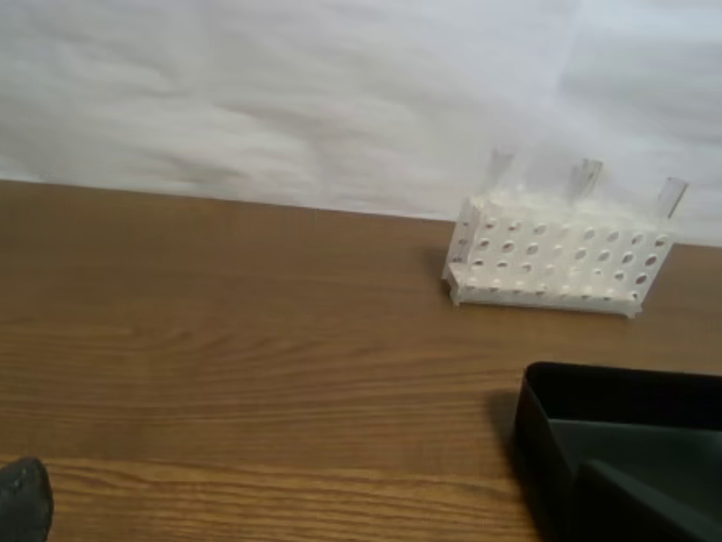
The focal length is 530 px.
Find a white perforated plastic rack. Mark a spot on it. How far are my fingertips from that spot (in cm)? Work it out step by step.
Where the fingertips would meet: at (307, 493), depth ≈ 9.7 cm
White perforated plastic rack: at (537, 255), depth ≈ 45.5 cm
Ahead = object depth - fingertip depth = 45.5 - 9.7 = 35.8 cm
Right of the fingertips ≈ 19.7 cm
Down from the fingertips ≈ -7.2 cm
Distance = √(ahead² + right² + down²) = √(35.8² + 19.7² + (-7.2)²) = 41.5 cm
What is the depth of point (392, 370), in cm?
39.1
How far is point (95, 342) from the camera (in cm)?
37.9
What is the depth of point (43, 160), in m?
0.595
